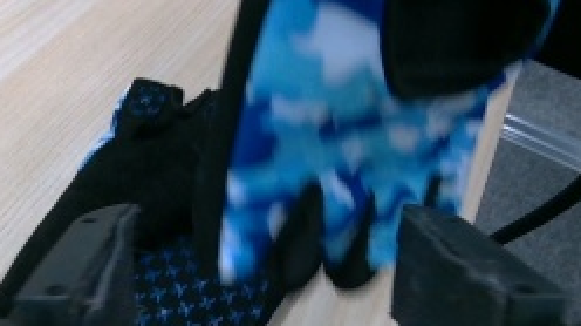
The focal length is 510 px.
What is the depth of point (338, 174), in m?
0.102
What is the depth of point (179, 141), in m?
0.181
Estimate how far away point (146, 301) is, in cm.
15.2
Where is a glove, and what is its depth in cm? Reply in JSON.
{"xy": [202, 320], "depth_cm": 15.0}
